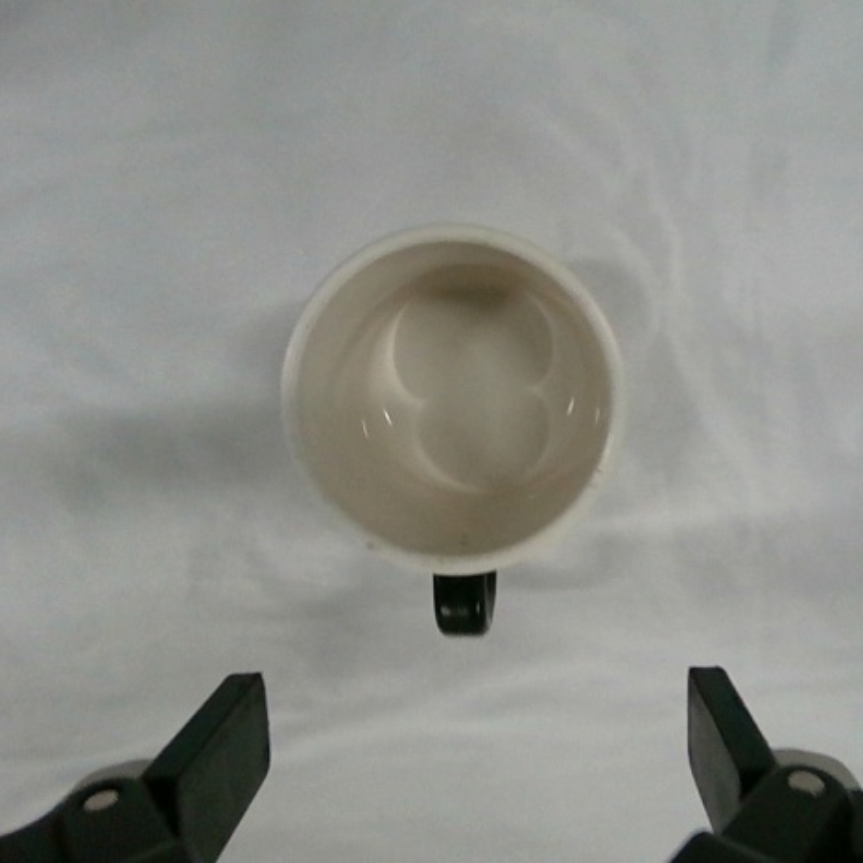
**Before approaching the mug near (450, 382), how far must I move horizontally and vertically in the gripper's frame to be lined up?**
Left 0.7 inches, up 2.4 inches

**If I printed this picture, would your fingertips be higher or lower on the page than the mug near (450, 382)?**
Lower

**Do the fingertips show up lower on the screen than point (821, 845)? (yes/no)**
No

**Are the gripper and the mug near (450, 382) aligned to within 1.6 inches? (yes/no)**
No

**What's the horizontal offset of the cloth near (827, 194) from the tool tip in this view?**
Right 4.9 inches

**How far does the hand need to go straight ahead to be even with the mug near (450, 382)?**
4.8 inches

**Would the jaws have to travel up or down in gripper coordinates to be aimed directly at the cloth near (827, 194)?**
Up

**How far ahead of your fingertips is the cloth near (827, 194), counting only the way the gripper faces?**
4.6 inches

